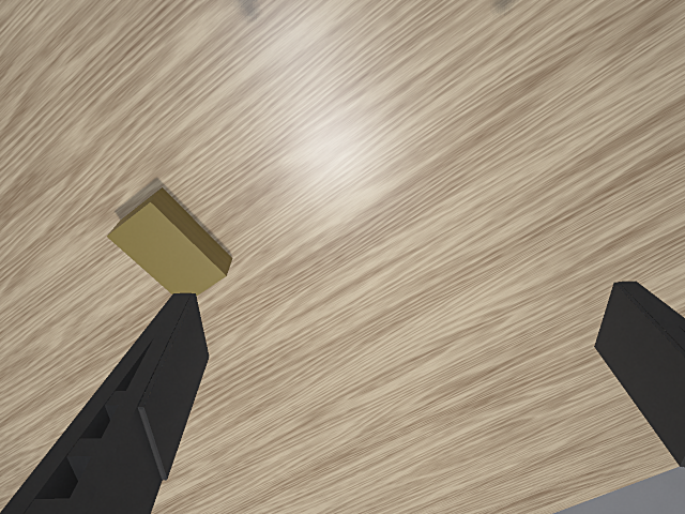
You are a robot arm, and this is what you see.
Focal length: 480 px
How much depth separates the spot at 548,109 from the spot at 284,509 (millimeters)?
Roughly 167 mm.
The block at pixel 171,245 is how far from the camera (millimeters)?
Roughly 242 mm.
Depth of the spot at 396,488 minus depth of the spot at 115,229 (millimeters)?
Roughly 146 mm.
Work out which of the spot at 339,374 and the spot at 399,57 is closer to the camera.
The spot at 399,57.
